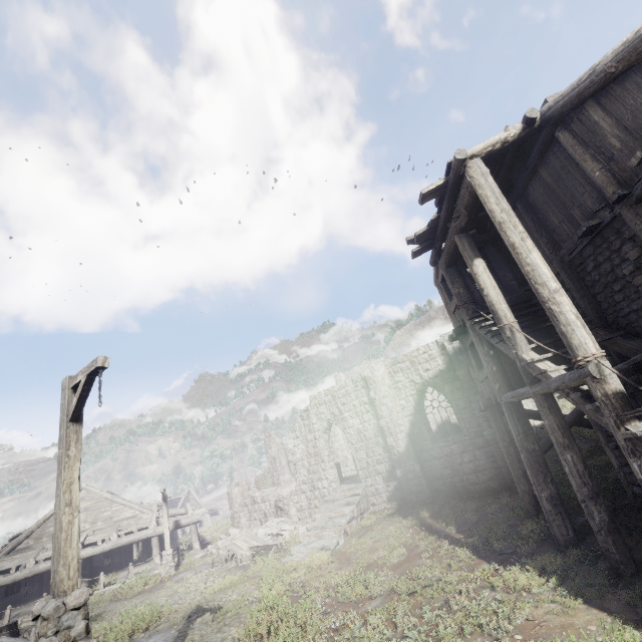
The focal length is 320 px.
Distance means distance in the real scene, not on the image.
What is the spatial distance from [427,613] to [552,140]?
11.2m

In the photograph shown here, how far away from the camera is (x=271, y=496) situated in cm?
2292

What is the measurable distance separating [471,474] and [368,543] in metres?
5.82

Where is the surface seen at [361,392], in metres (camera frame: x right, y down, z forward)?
(2.49, 4.39, 19.64)

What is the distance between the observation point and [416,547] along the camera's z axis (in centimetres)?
1243

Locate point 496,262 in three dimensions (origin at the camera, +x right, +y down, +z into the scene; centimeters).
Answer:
(624, -209, 1144)

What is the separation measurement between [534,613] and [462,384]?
10701 millimetres

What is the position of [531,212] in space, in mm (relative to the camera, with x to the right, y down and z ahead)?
(6092, -3155, 9305)

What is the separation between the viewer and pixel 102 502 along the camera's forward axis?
2305cm

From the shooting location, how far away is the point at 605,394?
5395mm

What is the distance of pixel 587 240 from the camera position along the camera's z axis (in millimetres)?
7613

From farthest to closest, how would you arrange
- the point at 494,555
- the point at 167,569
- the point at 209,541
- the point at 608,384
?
the point at 209,541, the point at 167,569, the point at 494,555, the point at 608,384

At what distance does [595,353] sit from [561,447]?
2.95 m

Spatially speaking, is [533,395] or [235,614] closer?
[533,395]

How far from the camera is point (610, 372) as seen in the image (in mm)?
5441

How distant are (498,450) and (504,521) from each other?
142 inches

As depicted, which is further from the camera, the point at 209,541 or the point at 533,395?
the point at 209,541

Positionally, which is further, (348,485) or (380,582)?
(348,485)

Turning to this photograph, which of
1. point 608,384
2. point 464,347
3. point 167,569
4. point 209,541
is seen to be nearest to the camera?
point 608,384

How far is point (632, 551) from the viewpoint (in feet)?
23.4

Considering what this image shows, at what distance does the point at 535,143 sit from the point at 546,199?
144 centimetres

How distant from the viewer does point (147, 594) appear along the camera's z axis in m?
16.0

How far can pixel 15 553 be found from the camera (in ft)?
66.2
